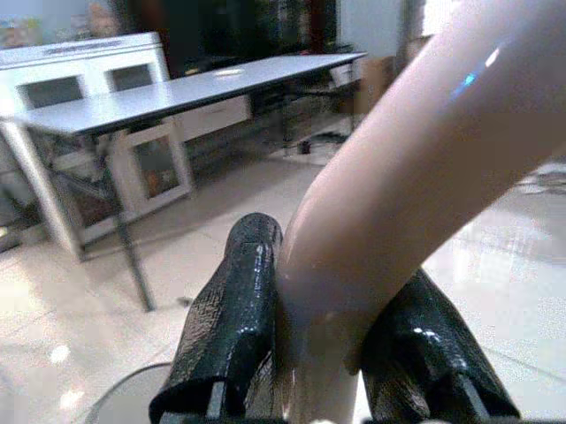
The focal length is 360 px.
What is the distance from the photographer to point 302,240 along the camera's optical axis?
0.06m

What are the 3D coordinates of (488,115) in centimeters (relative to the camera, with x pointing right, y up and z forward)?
(3.9, 1.7, 6.7)

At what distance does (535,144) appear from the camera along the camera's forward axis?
0.225 ft

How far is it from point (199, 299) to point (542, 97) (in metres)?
0.07

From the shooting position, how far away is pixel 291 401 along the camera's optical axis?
0.248 feet

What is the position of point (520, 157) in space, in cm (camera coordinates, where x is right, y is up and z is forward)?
(4.7, 1.0, 7.1)

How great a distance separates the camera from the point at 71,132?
92.8 centimetres

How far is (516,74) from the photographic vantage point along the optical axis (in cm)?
6.4

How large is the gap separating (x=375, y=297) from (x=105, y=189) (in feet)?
3.56

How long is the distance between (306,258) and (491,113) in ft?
0.14

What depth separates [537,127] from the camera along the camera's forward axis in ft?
0.22

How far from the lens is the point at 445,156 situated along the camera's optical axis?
0.07 meters

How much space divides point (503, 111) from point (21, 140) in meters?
1.63

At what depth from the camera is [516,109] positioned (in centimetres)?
6.6

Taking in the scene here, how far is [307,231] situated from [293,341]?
2.2 cm

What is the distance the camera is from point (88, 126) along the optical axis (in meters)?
0.94

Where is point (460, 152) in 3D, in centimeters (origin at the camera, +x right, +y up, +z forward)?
(3.5, 1.1, 7.1)
